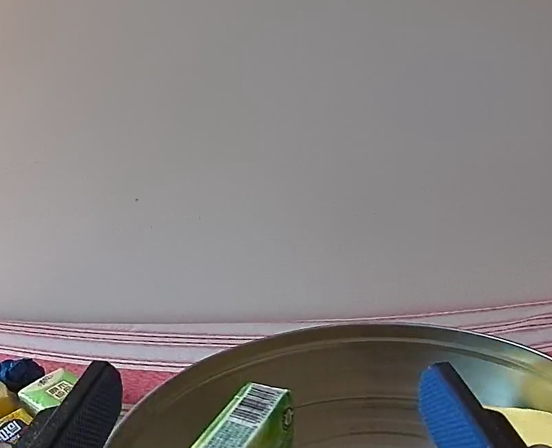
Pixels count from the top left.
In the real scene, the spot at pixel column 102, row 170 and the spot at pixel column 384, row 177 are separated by 286 millimetres, point to point.
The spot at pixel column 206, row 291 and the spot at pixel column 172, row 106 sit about 194 millimetres from each other.
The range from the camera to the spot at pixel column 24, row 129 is 398 millimetres.
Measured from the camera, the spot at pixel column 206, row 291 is 436 millimetres away.
